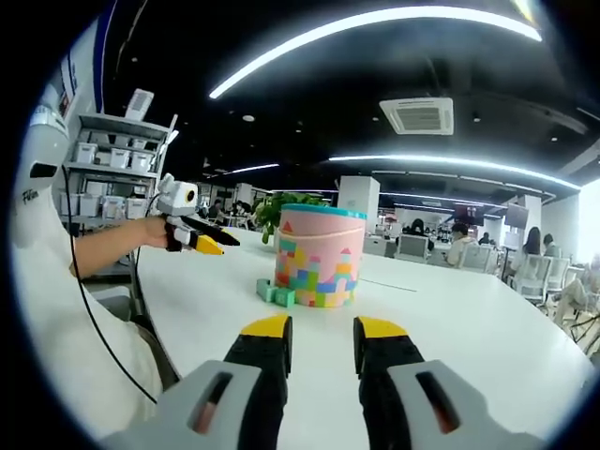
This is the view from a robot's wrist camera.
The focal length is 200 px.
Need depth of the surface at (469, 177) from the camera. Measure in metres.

3.94 m

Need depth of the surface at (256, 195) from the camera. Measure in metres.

5.52 m

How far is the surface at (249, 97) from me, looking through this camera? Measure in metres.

2.47 m

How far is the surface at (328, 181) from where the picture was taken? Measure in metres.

5.52 m

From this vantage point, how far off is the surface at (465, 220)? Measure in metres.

2.60 m

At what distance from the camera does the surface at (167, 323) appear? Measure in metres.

0.21 m

